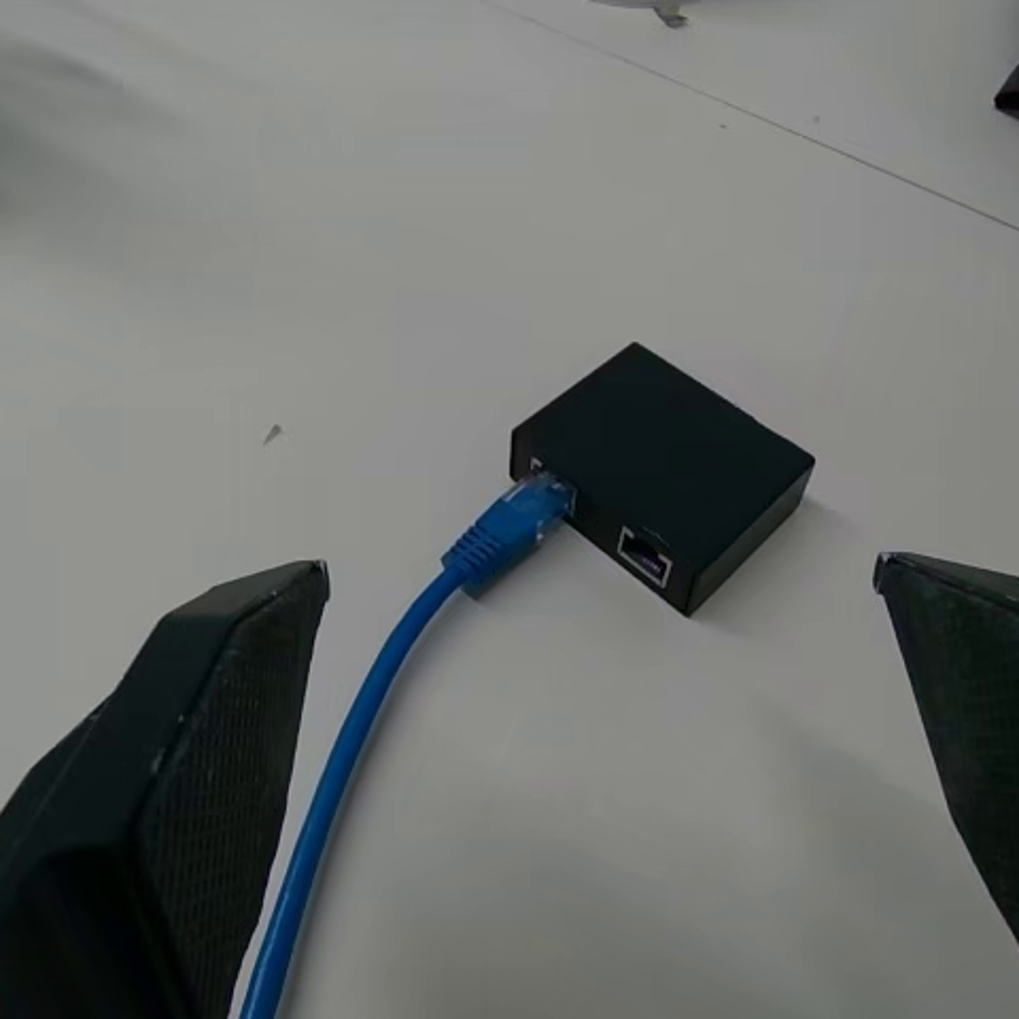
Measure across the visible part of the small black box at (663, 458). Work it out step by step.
Physical size ~ 4.5 cm
Edges: (595, 544), (714, 395)
Size in pixels = sqrt((714 - 595)**2 + (544 - 395)**2) = 191 px
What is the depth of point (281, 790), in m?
0.085
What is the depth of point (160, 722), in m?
0.064
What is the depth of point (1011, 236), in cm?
27.7
